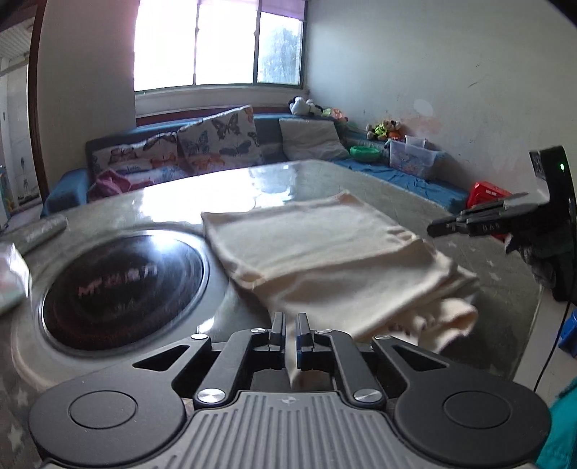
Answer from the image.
How far is the spot at pixel (x=134, y=82) away from the spot at pixel (x=435, y=134), in meters? Round it. Format: JSON
Answer: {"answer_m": 2.4}
How far is the spot at pixel (x=389, y=100) away from the spot at pixel (x=292, y=52), in meters? Round it. Format: JSON
Answer: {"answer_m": 1.4}
How far is the spot at pixel (x=99, y=194) away from the spot at pixel (x=322, y=83), in meters? Round it. Format: JSON
Answer: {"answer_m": 2.6}
